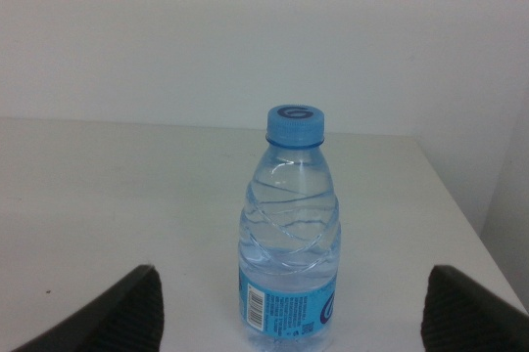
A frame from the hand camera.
Question: Is the fingertip distance to the blue cap shorter than 70mm? Yes or no?
Answer: No.

Question: How far is the bottle in front of your fingers, counting only the gripper's forward direction (mm)? Reply in plain English.
Answer: Roughly 117mm.

